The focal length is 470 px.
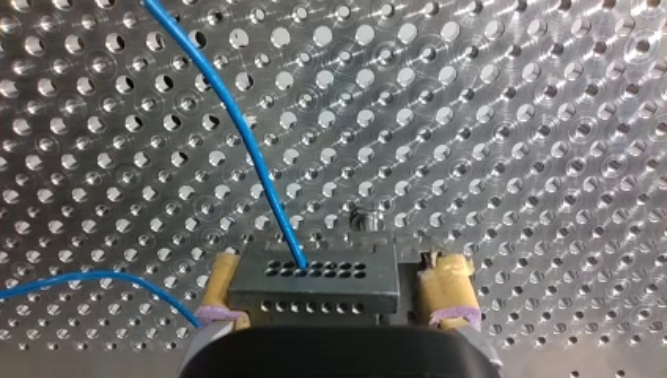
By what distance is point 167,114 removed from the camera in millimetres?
245

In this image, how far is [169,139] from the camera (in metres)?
0.25

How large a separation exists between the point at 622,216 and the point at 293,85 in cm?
19.4

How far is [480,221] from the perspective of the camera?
10.57 inches

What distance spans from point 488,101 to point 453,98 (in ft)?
0.06

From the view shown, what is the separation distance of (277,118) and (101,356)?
0.21m

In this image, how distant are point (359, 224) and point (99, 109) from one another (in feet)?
0.49

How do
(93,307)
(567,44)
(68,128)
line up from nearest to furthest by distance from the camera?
(567,44)
(68,128)
(93,307)

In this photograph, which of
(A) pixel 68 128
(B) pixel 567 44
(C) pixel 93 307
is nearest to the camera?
(B) pixel 567 44

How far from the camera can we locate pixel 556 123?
24.2 centimetres

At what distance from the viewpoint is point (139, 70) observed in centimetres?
23.6

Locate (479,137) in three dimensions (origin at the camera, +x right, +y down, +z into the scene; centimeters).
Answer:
(7.5, -3.3, 24.7)

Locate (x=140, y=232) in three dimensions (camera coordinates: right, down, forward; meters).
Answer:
(-0.114, 0.018, 0.277)

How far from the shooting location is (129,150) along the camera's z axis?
0.26 m

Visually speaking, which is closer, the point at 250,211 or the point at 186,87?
the point at 186,87

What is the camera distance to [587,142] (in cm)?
24.6

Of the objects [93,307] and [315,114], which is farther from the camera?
[93,307]

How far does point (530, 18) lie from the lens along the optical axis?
220 millimetres

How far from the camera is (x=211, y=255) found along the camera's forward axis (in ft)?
0.93

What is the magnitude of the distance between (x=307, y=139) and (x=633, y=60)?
162 millimetres

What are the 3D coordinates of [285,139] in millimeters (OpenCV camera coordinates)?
(-26, -33, 250)

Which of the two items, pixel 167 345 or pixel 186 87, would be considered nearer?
pixel 186 87

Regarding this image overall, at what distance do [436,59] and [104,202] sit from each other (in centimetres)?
19.6
